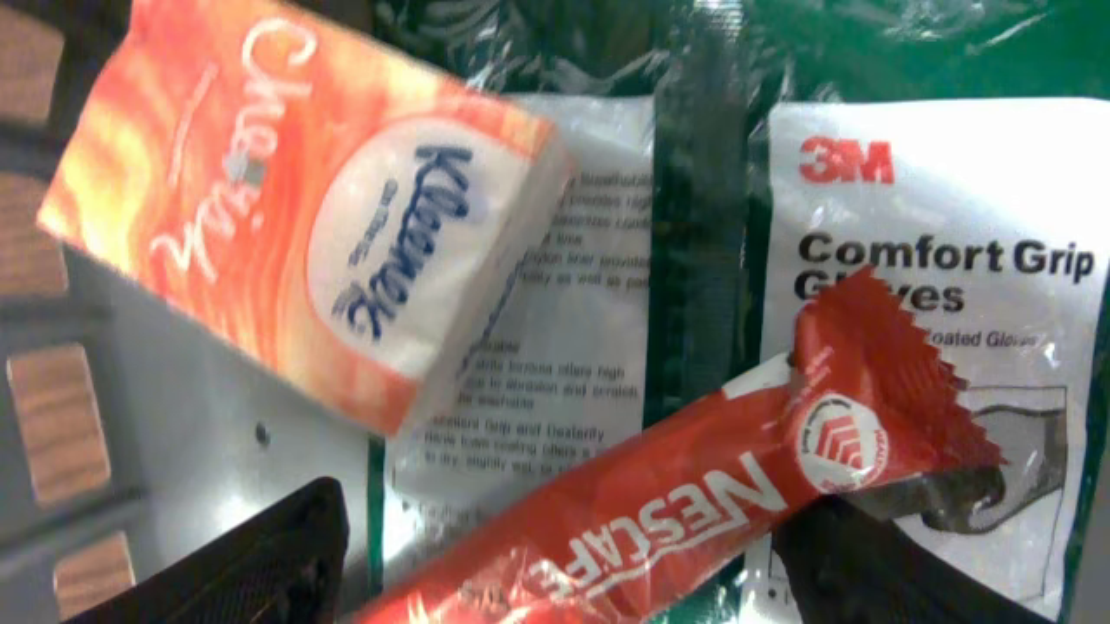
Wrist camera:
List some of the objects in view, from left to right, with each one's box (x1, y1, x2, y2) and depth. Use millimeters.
1. gray plastic basket: [0, 0, 369, 622], 117 mm
2. orange Kleenex tissue pack: [38, 0, 574, 435], 78 mm
3. green glove package: [369, 0, 1110, 624], 96 mm

